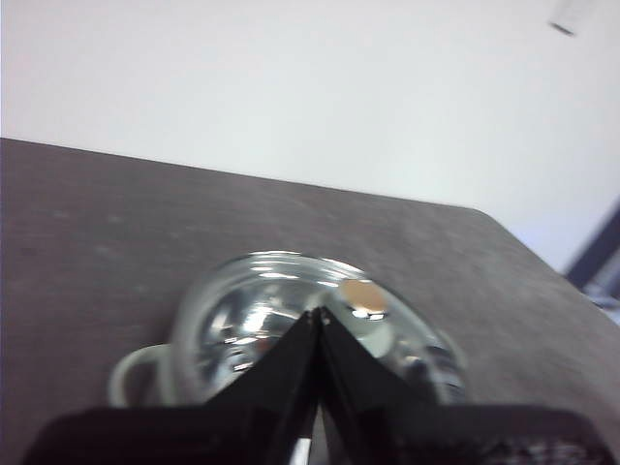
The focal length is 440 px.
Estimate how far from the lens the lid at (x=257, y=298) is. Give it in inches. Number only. 14.7
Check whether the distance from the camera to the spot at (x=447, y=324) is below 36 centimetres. no
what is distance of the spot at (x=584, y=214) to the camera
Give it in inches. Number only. 57.6
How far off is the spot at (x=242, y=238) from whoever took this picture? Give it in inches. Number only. 26.1
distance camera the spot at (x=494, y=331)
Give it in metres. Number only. 0.700
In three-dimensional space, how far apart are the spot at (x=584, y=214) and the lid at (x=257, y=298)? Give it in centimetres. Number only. 144.0
